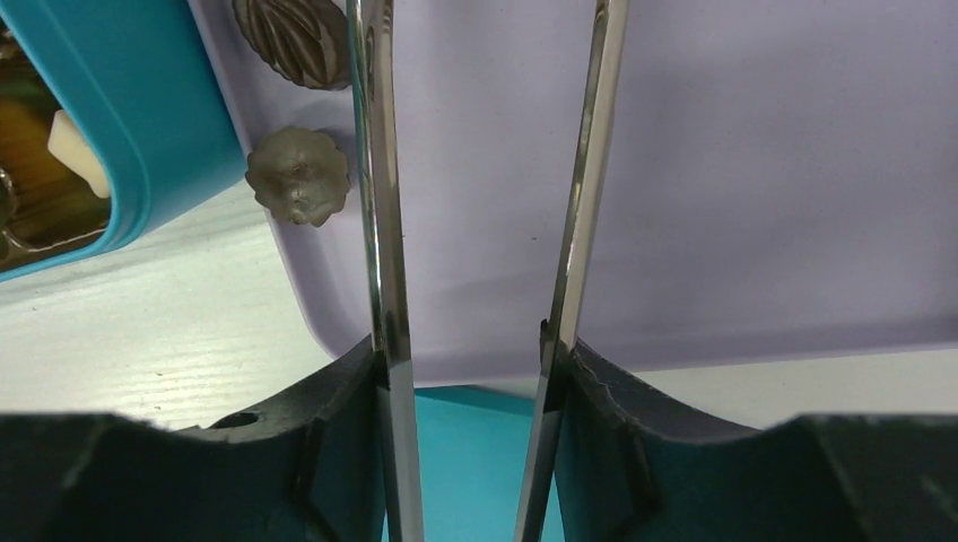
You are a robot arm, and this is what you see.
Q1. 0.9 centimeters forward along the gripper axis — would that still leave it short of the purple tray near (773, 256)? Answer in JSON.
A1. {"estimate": true}

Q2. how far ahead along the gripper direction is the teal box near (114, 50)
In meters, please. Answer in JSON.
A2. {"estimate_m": 0.026}

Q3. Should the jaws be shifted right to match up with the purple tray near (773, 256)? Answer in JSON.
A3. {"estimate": true}

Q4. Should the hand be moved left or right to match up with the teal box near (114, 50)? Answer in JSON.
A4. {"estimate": "left"}

